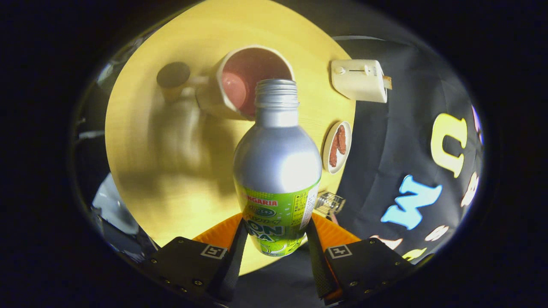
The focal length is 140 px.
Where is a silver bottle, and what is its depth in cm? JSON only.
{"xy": [277, 162], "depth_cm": 7.5}
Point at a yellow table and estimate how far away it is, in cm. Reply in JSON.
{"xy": [171, 171], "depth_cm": 18.0}
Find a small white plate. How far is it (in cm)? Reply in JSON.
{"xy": [337, 146], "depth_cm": 47.1}
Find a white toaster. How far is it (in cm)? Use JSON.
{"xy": [358, 80], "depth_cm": 28.4}
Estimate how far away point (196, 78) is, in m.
0.162
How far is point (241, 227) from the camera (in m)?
0.112
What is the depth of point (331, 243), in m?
0.080
